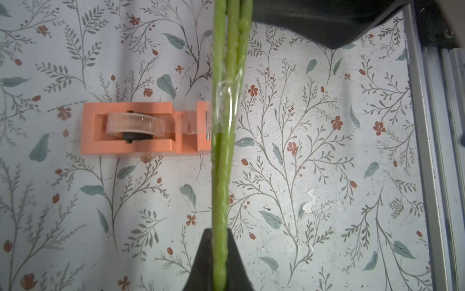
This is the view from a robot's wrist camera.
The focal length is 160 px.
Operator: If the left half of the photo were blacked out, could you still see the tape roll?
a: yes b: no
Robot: b
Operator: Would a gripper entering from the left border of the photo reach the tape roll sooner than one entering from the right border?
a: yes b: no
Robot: a
